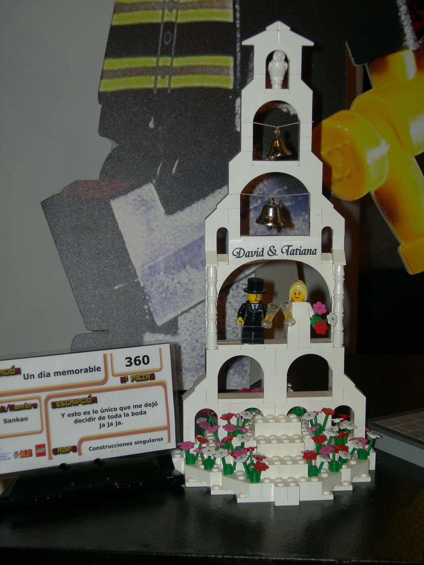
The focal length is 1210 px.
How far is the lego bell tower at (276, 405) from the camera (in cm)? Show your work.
Opposite edges: (246, 39), (279, 506)
Actual size ~ 32.1 cm
Apparent size = sqrt((279 - 246)**2 + (506 - 39)**2) = 468 px
Distance = focal length * actual size / apparent size = 1210 * 32.1 / 468 = 83.0 cm
